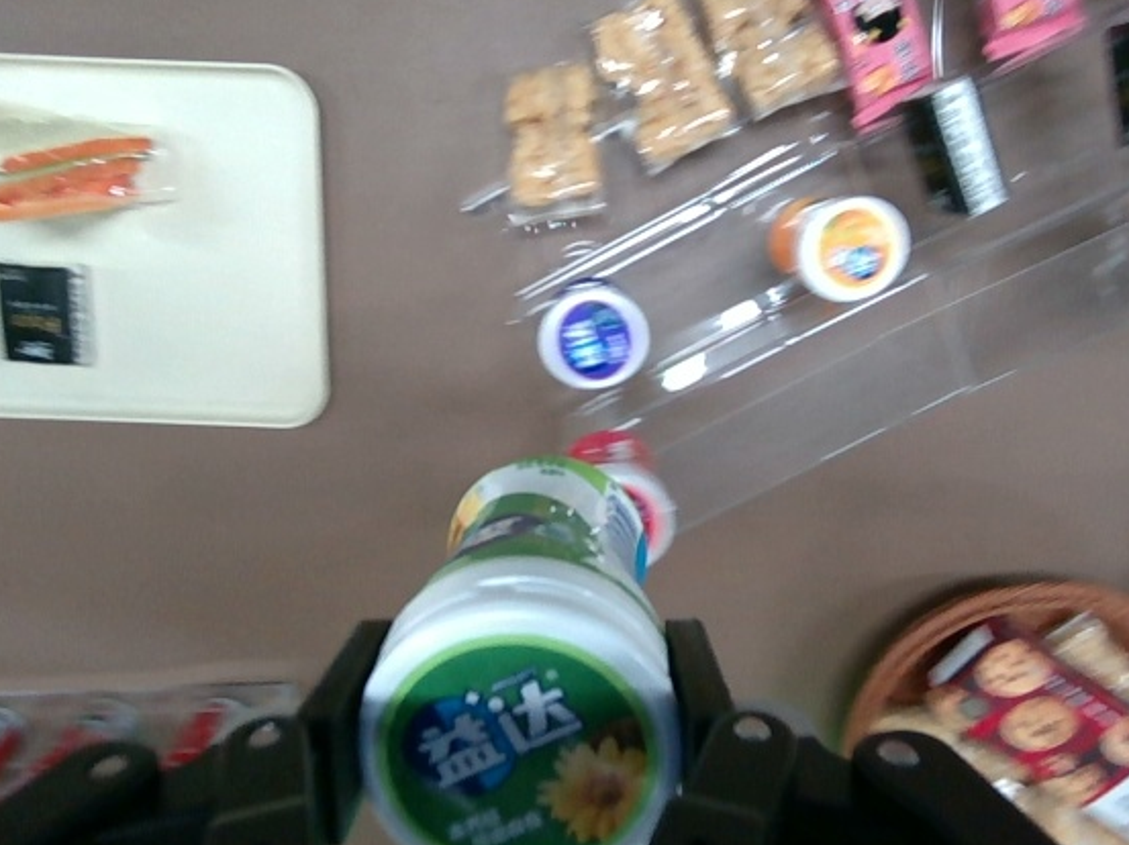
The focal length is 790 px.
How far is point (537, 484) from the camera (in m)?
0.188
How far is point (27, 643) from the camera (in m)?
0.658
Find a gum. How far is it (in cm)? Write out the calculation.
Location: (519, 717)
Opposite edges: (374, 663), (668, 663)
Apparent size = 668 − 374 = 294 px
Actual size ≈ 4.7 cm
Distance from the camera = focal length × actual size ÷ apparent size = 790 × 4.7 ÷ 294 = 12.6 cm
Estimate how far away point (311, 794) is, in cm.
9.7
